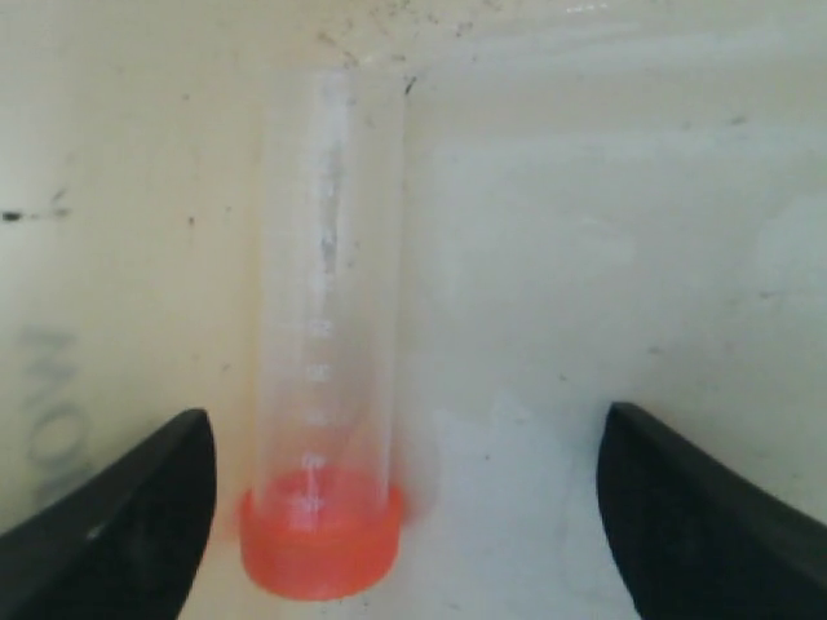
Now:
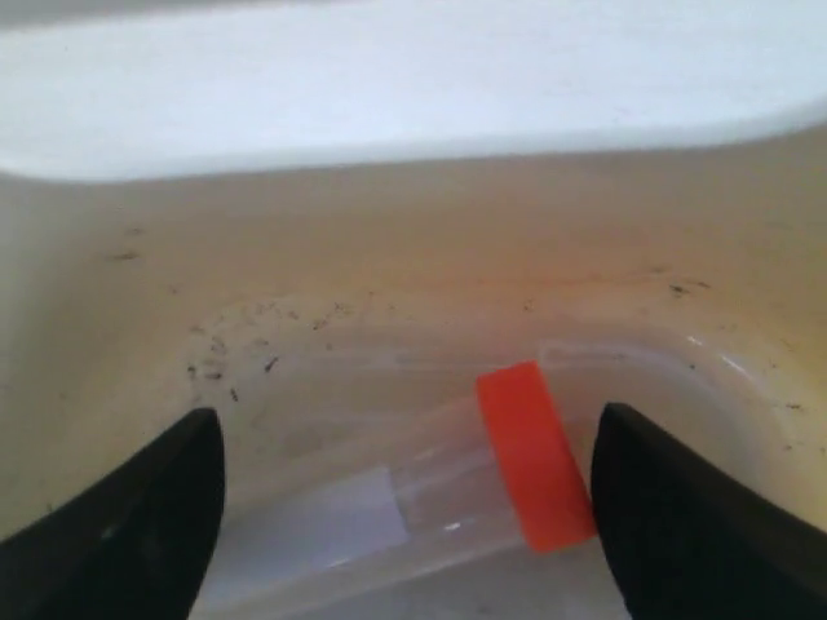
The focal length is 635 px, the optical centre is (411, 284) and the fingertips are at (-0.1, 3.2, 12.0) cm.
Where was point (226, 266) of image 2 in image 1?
out of view
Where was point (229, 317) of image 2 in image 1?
[358, 22]
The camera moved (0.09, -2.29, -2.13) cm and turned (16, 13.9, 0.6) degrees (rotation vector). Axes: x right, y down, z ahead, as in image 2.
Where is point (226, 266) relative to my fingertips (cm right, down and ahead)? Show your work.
Same point in image 1: out of view, so can't triangulate
Depth ~ 11.3 cm
Right of the camera = (x - centre x) * depth / focal length = (226 - 411) * 11.3 / 635 = -3.3 cm
Down from the camera = (y - centre y) * depth / focal length = (266 - 284) * 11.3 / 635 = -0.3 cm
From the fingertips = (right, down, depth) - fingertips = (-3.3, -0.3, 11.3) - (-0.1, 3.2, 12.0) = (-3.2, -3.5, -0.7) cm
If I closed now, would that point be between the fingertips? no
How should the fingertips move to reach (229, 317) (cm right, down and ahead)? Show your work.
Same point in image 1: (358, 22)
Lens distortion: small
Corrected for the turn = (358, 22) rotated by (-16, -13.9, -0.6) degrees = (204, 207)
Disparity in y = 207 - 317 = -110 px
Pixels from centre = 207 - 284 = -77 px
Depth = (focal length * move down - pixels from centre * move ahead) / disparity = (635 * (-2.29) - (-77) * (-2.13)) / (-110) = (-1454.15 - 164.01) / (-110) = -1618.16 / (-110) = 14.7 cm
Right of the camera = (x - centre x) * depth / focal length = (229 - 411) * 14.7 / 635 = -4.2 cm
Down from the camera = (y - centre y) * depth / focal length = (317 - 284) * 14.7 / 635 = 0.8 cm
From the fingertips = (right, down, depth) - fingertips = (-4.2, 0.8, 14.7) - (-0.1, 3.2, 12.0) = (-4.1, -2.4, 2.7) cm
If I closed now, would that point be between the fingertips? no
